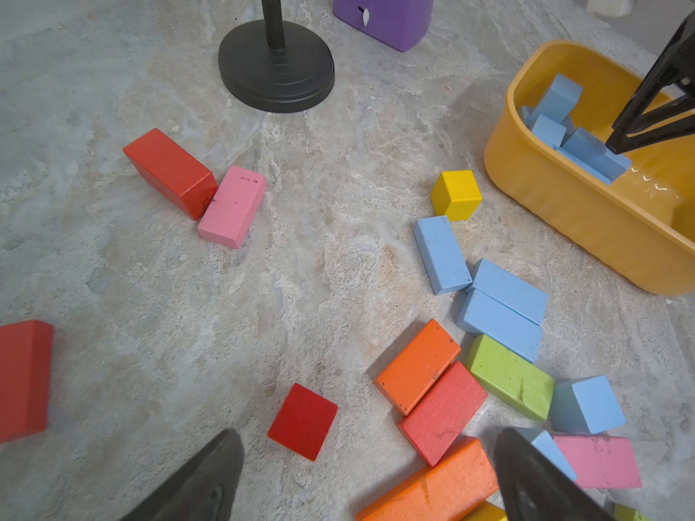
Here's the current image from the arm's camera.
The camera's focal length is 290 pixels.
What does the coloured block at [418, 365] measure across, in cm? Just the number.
3
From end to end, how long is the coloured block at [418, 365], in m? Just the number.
0.06
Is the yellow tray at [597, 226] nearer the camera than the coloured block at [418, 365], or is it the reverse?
coloured block
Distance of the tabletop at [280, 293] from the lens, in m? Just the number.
0.21
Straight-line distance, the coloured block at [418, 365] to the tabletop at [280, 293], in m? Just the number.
0.11
